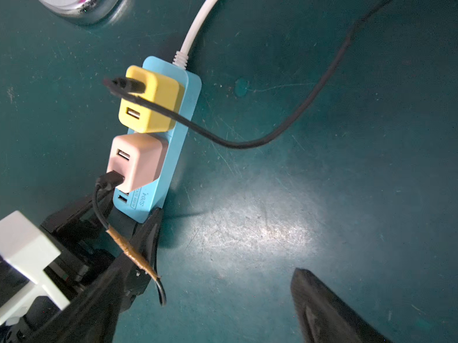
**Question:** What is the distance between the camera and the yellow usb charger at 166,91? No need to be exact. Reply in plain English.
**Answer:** 6 in or so.

